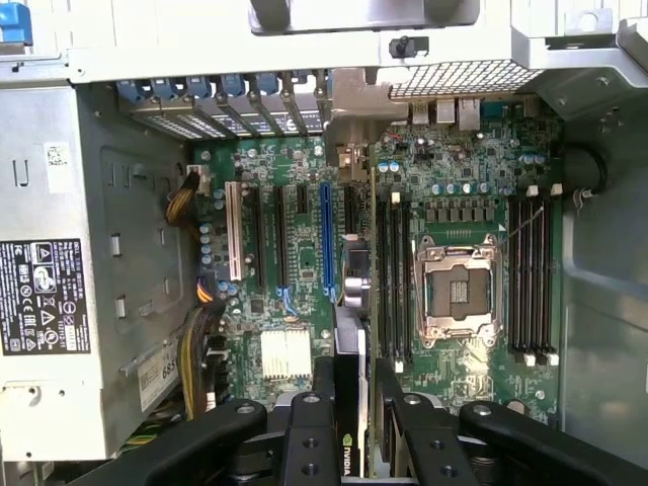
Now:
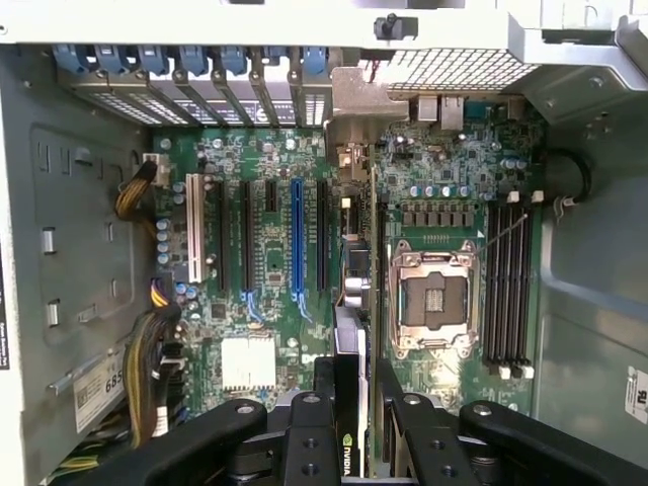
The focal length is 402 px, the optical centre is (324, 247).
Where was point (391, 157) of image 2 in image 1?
[413, 158]
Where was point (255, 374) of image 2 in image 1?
[292, 363]
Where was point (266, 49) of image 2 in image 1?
[295, 71]
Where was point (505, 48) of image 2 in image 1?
[509, 58]
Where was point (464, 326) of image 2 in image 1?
[488, 316]
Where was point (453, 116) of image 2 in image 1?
[470, 117]
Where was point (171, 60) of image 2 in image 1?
[213, 84]
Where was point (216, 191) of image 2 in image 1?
[252, 197]
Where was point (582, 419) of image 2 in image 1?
[607, 403]
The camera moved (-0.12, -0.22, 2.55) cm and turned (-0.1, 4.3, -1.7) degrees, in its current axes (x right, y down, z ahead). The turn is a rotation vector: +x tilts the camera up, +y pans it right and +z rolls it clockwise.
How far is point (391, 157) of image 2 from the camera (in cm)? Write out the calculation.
In image 1: (413, 158)
Lens distortion: small
Corrected for the turn = (413, 158) rotated by (0.1, -4.3, 1.7) degrees = (384, 161)
Parallax in x = 384 - 391 = -7 px, too small to triangulate
Depth by eye ≈ 32.5 cm
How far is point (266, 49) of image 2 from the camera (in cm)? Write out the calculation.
In image 1: (295, 71)
Lens distortion: small
Corrected for the turn = (295, 71) rotated by (0.1, -4.3, 1.7) degrees = (270, 68)
Parallax in y = 68 - 49 = 19 px
Pixels from centre = 68 - 247 = -179 px
Depth = (focal length · move down - pixels from centre · move ahead) / parallax = (402 · (-0.22) - (-179) · 2.55) / 19 = (-88.44 - (-456.45)) / 19 = 368.01 / 19 = 19.4 cm
